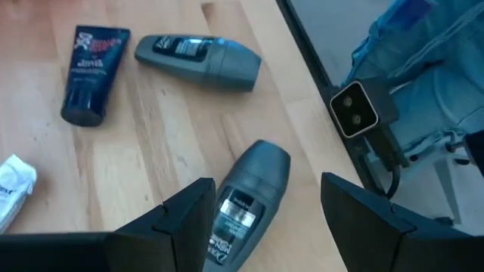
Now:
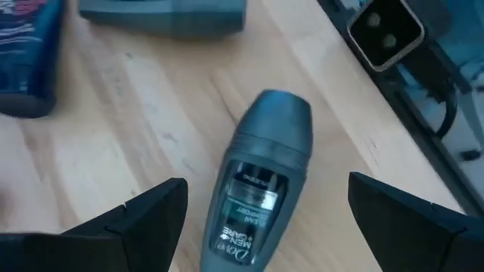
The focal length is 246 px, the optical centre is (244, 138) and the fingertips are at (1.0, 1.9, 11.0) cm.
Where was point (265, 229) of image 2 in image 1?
[242, 240]
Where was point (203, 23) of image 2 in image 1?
[224, 83]
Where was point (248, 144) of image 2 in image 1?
[241, 177]
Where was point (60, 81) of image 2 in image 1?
[110, 103]
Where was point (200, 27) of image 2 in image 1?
[221, 85]
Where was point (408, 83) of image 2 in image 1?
[370, 150]
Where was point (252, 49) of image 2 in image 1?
[255, 104]
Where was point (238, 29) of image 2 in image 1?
[249, 90]
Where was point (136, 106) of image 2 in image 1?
[161, 131]
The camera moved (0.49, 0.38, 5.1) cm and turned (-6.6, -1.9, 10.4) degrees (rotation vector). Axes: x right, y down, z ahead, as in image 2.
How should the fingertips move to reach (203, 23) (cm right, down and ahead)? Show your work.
In image 1: (224, 83)
Lens distortion: small
Corrected for the turn = (224, 83) rotated by (6.6, 1.9, -10.4) degrees = (219, 57)
Disparity in y = 57 - 23 = 34 px
Pixels from centre = 57 - 138 = -81 px
Depth = (focal length · move down - pixels from centre · move ahead) / disparity = (246 · 0.38 - (-81) · 5.1) / 34 = (93.48 - (-413.1)) / 34 = 506.58 / 34 = 14.9 cm
Right of the camera = (x - centre x) · depth / focal length = (203 - 244) · 14.9 / 246 = -2.5 cm
Down from the camera = (y - centre y) · depth / focal length = (23 - 138) · 14.9 / 246 = -7.0 cm
From the fingertips = (right, down, depth) - fingertips = (-2.5, -7.0, 14.9) - (1.0, 1.9, 11.0) = (-3.5, -8.9, 3.9) cm
Would the fingertips close on that exact spot? no
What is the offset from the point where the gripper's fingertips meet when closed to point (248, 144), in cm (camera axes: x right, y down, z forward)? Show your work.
In image 1: (241, 177)
Lens distortion: small
Corrected for the turn = (241, 177) rotated by (6.6, 1.9, -10.4) degrees = (254, 148)
Disparity in x = 254 - 248 = 6 px, too small to triangulate
Depth ≈ 12.4 cm
Right of the camera = (x - centre x) · depth / focal length = (248 - 244) · 12.4 / 246 = 0.2 cm
Down from the camera = (y - centre y) · depth / focal length = (144 - 138) · 12.4 / 246 = 0.3 cm
From the fingertips = (right, down, depth) - fingertips = (0.2, 0.3, 12.4) - (1.0, 1.9, 11.0) = (-0.8, -1.6, 1.4) cm
Would the fingertips close on that exact spot? no
